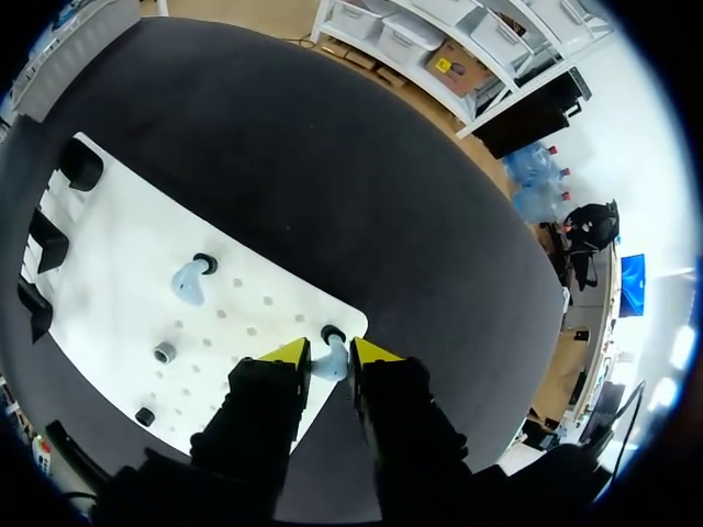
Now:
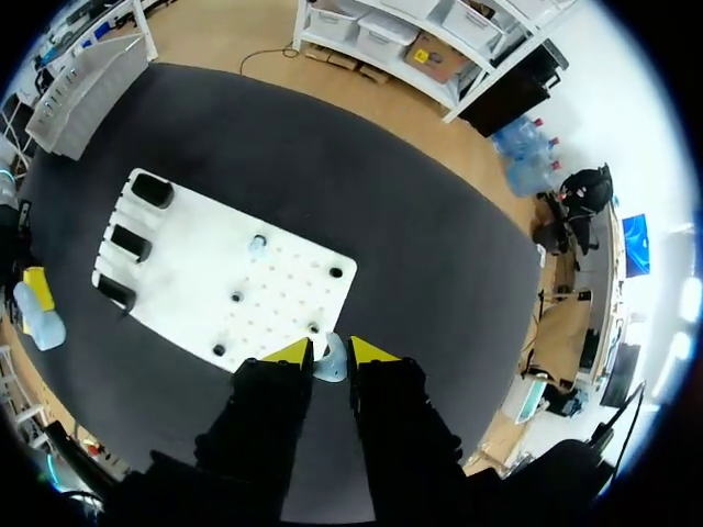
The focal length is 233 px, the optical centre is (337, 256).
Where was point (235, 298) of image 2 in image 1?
[160, 354]
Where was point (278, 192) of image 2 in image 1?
[249, 181]
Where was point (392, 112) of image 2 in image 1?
hidden
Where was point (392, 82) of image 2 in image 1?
[409, 88]
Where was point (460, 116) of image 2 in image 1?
[474, 134]
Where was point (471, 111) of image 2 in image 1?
[486, 130]
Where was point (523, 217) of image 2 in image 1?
hidden
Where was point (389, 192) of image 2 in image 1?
[427, 205]
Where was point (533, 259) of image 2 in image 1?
[560, 305]
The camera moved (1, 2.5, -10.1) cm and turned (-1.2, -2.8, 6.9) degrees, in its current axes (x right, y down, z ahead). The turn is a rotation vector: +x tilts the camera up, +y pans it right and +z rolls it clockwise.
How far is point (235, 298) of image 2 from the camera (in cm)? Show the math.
In image 1: (160, 354)
Lens distortion: too large to triangulate
Depth by eye ≈ 20.1 cm
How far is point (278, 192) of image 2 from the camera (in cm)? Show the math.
In image 1: (249, 181)
Lens distortion: too large to triangulate
Depth by eye ≈ 23.3 cm
